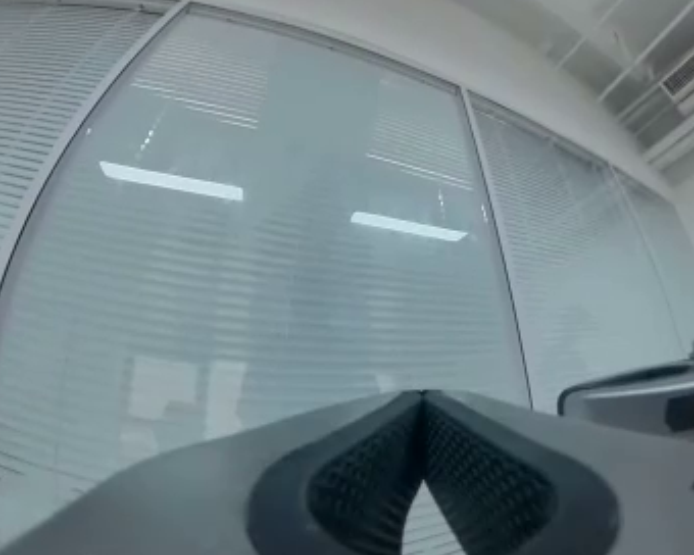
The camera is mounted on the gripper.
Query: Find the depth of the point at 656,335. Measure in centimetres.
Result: 84 centimetres.
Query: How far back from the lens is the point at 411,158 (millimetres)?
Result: 822 millimetres.
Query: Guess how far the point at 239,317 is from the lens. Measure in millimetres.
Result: 565 millimetres.
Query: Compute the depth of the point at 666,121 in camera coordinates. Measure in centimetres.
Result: 148 centimetres.
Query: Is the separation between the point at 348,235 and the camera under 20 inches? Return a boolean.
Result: False
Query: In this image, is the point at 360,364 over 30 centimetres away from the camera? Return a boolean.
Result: True
